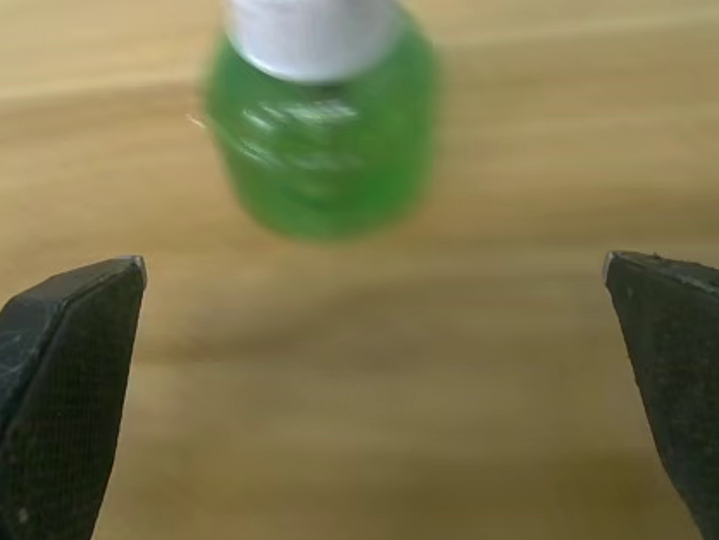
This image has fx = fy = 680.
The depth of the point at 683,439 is 85 millimeters.
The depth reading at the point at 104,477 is 84 millimeters.
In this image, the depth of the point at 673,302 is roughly 85 millimeters.
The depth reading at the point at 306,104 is 130 millimeters.
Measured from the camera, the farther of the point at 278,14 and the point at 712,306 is the point at 278,14.
